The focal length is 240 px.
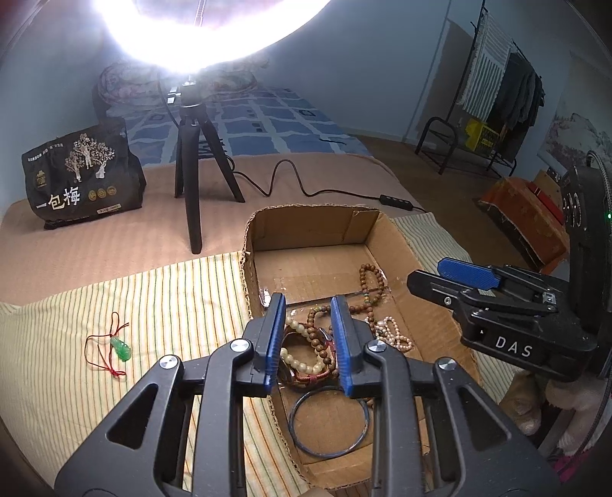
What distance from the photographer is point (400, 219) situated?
1.268ft

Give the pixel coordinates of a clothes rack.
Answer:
(493,99)

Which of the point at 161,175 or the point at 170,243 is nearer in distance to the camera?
the point at 170,243

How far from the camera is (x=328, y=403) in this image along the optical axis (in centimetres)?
17.0

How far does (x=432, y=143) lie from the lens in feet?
6.333

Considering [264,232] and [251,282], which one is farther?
[264,232]

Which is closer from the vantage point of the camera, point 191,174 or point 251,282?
point 251,282

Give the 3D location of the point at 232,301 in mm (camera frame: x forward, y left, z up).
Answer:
(233, 78, -63)

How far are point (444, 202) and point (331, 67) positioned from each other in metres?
1.141

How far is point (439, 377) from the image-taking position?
5.7 centimetres

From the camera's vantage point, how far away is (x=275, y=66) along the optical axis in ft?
3.817

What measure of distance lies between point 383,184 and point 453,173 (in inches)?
63.43

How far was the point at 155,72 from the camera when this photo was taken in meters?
0.605

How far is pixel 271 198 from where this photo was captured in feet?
1.228

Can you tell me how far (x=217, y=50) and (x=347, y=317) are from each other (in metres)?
0.249

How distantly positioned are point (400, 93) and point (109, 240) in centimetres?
201.9

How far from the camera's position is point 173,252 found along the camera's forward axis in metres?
0.266

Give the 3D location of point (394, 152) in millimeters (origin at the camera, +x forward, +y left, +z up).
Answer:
(1616, -664, 676)
